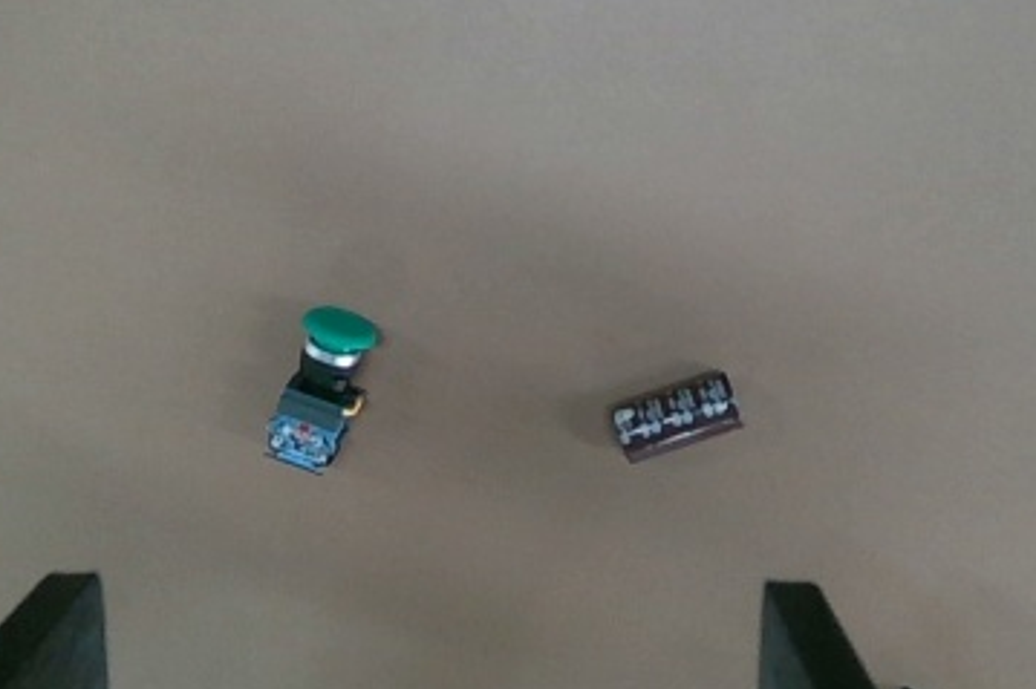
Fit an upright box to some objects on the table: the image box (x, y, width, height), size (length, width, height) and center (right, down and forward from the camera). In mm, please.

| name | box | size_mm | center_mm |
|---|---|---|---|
| green push button switch | [303, 306, 78, 51] | [38, 16, 34] | [-89, -9, 572] |

